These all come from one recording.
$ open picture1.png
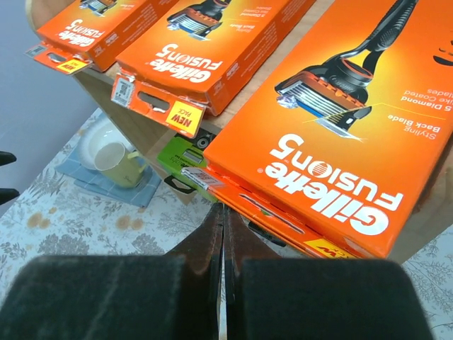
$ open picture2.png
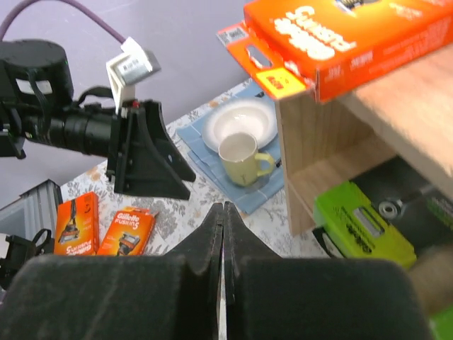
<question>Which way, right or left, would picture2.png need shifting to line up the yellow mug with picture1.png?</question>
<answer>left</answer>
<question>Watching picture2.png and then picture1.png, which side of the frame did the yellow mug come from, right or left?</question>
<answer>right</answer>
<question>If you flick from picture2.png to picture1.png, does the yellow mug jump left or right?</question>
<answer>left</answer>
